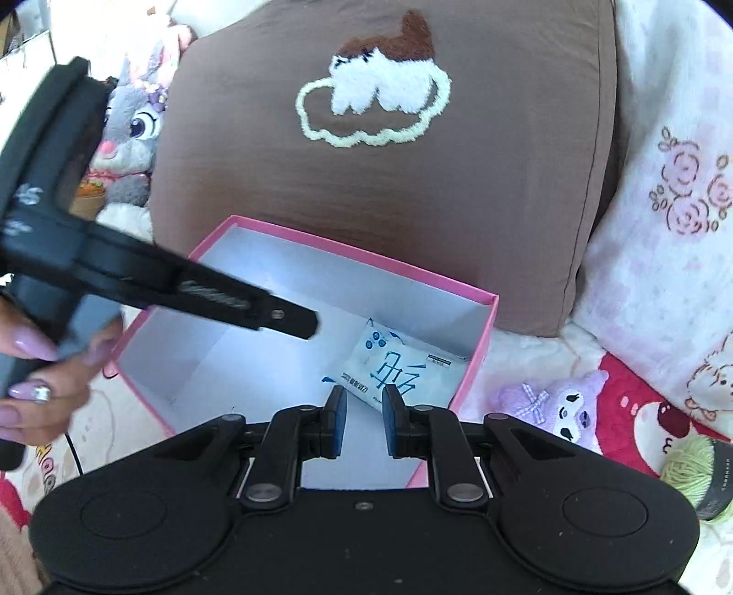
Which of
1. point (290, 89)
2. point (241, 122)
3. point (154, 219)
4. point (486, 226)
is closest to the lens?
point (486, 226)

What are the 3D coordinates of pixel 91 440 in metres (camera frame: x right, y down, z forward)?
(-0.352, 0.163, 0.314)

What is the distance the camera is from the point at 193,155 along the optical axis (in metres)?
0.38

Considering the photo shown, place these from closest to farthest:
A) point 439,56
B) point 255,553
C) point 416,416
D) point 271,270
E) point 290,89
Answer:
point 255,553 → point 416,416 → point 439,56 → point 290,89 → point 271,270

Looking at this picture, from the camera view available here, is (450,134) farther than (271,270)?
No

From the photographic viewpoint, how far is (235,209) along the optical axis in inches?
14.79

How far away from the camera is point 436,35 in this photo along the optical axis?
18.3 cm

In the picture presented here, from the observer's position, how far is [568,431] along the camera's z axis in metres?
0.23

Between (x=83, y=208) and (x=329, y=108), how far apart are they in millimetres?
452

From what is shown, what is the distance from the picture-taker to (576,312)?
0.30 metres

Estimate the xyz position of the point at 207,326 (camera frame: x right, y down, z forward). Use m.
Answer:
(-0.180, 0.013, 0.365)

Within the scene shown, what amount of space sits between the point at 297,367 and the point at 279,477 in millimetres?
287

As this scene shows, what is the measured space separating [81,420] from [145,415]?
12.9 cm

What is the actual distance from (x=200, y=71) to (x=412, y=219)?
396 mm

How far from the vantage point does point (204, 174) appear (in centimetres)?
37.7

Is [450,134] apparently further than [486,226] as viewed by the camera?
No

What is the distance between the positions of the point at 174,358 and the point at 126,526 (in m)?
0.34

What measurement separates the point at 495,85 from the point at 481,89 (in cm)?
1.1

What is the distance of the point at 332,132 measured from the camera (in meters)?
0.27

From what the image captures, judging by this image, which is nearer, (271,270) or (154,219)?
(271,270)

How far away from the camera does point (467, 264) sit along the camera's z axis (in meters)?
0.28

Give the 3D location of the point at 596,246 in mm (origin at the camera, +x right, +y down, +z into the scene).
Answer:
(211, -62, 252)

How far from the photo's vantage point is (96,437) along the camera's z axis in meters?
0.32
